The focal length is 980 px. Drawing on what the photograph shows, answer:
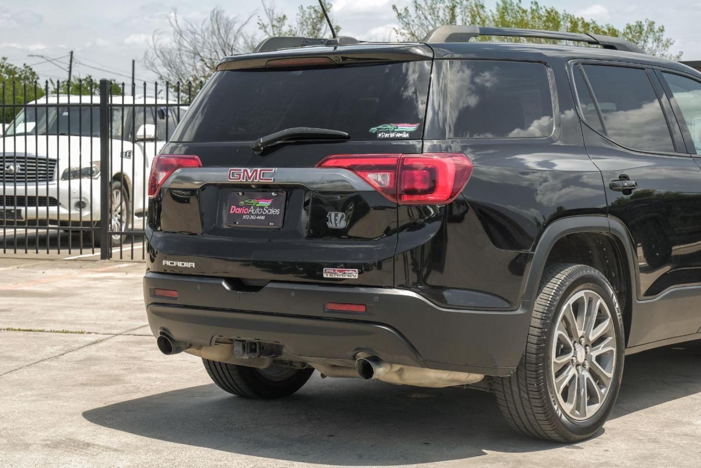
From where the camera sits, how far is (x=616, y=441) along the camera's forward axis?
4.69 metres

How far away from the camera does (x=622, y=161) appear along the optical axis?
4910mm

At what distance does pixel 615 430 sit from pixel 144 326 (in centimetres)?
422

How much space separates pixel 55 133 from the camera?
1371 cm

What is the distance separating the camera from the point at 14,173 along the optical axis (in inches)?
488

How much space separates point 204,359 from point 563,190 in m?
2.12

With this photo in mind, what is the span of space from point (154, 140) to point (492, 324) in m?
8.74

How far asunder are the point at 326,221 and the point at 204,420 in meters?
1.49

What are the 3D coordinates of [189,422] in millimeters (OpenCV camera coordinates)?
(-828, 968, 5047)

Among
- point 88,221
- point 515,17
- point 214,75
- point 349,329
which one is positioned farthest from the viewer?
point 515,17

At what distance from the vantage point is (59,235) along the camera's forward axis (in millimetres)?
12258

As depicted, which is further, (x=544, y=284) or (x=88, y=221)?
(x=88, y=221)

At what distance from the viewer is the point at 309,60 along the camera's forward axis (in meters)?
4.61

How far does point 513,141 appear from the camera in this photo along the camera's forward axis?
14.6ft

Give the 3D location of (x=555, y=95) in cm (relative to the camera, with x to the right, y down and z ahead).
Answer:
(99, -66, 472)

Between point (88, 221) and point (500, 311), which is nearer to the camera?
point (500, 311)

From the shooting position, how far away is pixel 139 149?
13.7 m

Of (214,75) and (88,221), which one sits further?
(88,221)

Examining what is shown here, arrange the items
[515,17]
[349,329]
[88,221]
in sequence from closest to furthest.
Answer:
[349,329] → [88,221] → [515,17]

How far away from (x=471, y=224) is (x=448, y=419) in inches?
56.4

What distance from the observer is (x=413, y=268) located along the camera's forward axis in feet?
13.4

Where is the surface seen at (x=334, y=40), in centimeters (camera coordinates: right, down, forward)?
(-8, -97, 491)

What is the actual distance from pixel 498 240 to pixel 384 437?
1.22 meters
